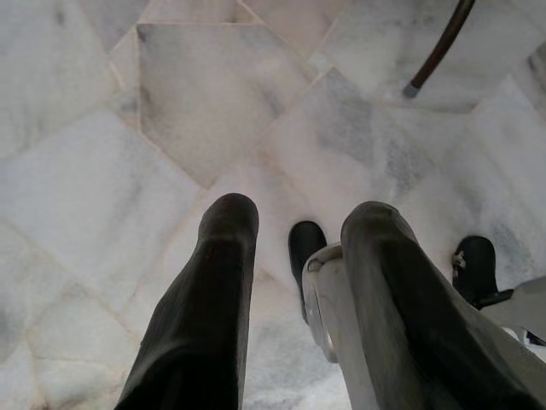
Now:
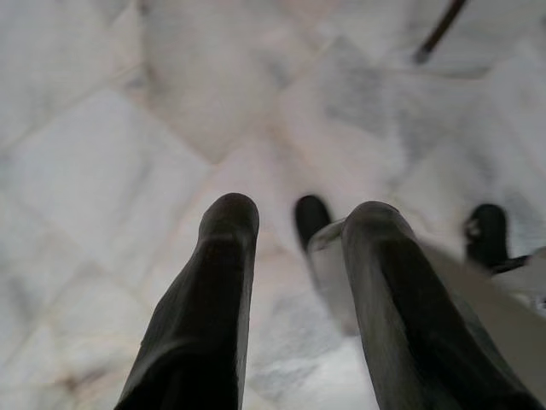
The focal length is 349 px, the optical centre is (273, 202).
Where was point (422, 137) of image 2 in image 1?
[411, 168]
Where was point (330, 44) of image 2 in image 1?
[323, 76]
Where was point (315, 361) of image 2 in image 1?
[301, 392]
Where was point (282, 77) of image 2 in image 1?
[276, 105]
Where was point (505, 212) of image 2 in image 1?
[493, 244]
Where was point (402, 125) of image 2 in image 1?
[391, 156]
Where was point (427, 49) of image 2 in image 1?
[417, 84]
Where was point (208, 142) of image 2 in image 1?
[200, 166]
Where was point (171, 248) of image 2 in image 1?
[159, 271]
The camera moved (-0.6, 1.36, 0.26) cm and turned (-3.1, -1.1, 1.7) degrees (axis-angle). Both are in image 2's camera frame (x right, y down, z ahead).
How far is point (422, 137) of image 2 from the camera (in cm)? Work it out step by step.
In image 1: (411, 168)
Lens distortion: small
Without the rotation = (411, 168) rotated by (3.1, 1.1, -1.7) degrees = (418, 144)
Disparity in y = 144 - 137 = 7 px, too small to triangulate
Depth ≈ 62.5 cm
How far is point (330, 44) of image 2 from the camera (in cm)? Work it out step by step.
In image 1: (323, 76)
Lens distortion: small
Without the rotation = (323, 76) rotated by (3.1, 1.1, -1.7) degrees = (327, 52)
Disparity in y = 52 - 44 = 8 px, too small to triangulate
Depth ≈ 62.6 cm
